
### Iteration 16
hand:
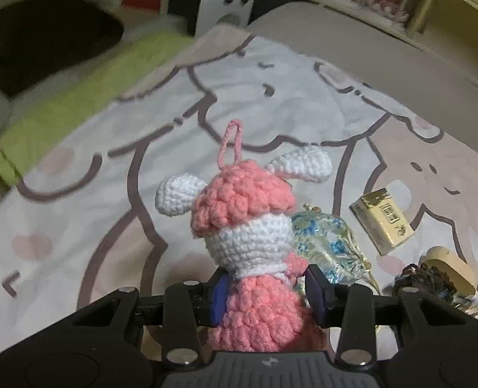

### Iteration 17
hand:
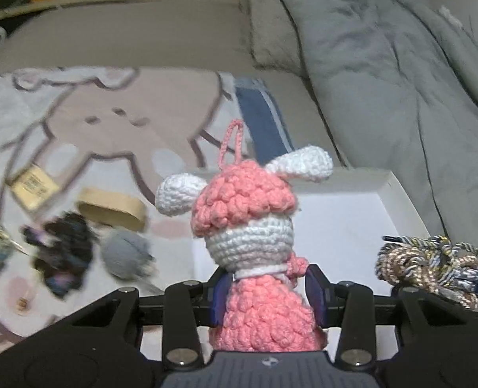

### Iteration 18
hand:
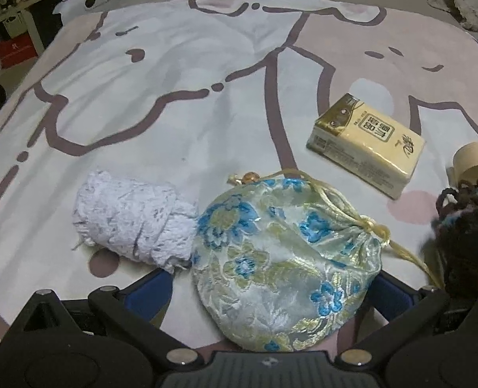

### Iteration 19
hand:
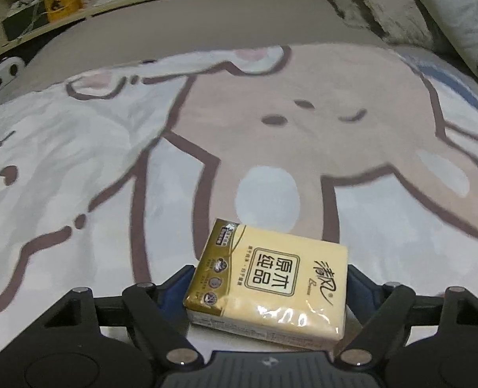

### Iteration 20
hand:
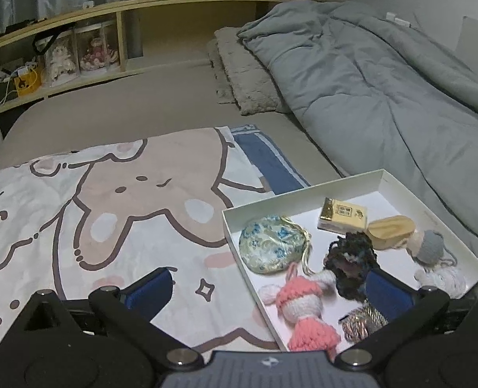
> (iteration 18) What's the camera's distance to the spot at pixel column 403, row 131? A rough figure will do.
Its depth is about 18 cm.
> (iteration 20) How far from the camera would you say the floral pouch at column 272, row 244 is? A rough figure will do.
It's roughly 39 cm from the lens.
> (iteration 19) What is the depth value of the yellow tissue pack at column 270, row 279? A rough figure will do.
Looks like 13 cm.
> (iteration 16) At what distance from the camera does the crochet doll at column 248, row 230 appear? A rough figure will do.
About 12 cm from the camera.
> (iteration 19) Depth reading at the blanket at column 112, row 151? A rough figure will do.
The camera is 25 cm from the blanket at column 112, row 151.
